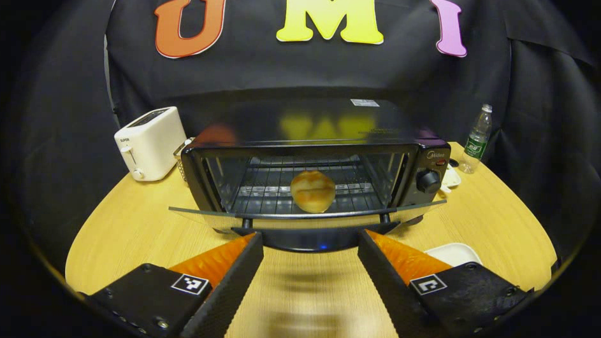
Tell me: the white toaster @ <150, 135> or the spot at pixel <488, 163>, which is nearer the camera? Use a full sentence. Checking the white toaster @ <150, 135> against the spot at pixel <488, 163>, the one with less depth is the white toaster @ <150, 135>.
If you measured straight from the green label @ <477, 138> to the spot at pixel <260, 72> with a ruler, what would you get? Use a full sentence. The real-world distance between the green label @ <477, 138> and the spot at pixel <260, 72> is approximately 657 mm.
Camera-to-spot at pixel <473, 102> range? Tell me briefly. The depth of the spot at pixel <473, 102> is 567 mm.
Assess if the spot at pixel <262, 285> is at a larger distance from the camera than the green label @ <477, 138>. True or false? False
